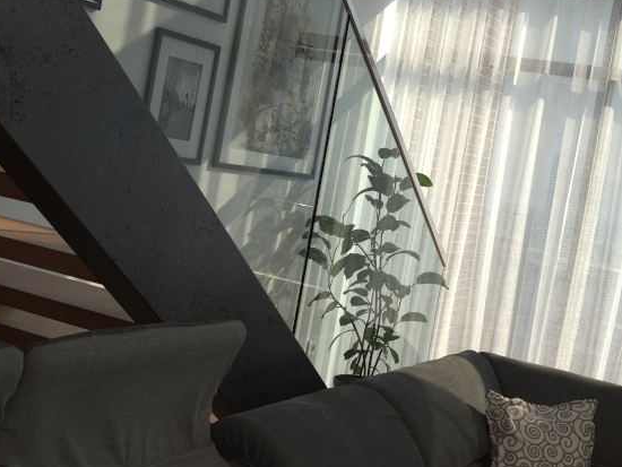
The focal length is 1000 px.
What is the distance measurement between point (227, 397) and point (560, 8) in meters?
3.23

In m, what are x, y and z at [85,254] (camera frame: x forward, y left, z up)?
(2.03, 0.44, -0.04)

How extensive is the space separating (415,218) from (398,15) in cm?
226

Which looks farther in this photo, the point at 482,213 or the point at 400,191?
the point at 482,213

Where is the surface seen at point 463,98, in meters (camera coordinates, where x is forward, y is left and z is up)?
(5.25, -0.81, 0.71)

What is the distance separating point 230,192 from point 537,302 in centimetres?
292

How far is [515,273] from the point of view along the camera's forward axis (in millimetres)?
5162

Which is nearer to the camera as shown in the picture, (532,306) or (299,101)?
(299,101)

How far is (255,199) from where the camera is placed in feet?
8.15

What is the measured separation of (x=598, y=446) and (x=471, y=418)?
0.46 m

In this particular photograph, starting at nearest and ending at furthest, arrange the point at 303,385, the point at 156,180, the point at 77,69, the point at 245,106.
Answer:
the point at 77,69, the point at 156,180, the point at 245,106, the point at 303,385

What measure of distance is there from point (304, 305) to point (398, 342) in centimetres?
73

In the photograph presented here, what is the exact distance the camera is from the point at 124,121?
6.39ft

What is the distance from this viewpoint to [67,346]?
172 centimetres

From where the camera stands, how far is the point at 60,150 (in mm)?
1817

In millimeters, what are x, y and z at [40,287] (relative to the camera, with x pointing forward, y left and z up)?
(2833, 740, -146)

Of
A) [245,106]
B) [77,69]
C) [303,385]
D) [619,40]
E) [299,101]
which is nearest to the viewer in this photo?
[77,69]

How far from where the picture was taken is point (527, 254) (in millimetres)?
4991

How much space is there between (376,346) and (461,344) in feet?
6.53

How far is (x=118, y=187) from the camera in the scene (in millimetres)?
1969

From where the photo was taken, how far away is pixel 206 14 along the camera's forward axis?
2.17 metres

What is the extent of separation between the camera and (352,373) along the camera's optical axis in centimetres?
316

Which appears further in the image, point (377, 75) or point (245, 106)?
point (377, 75)
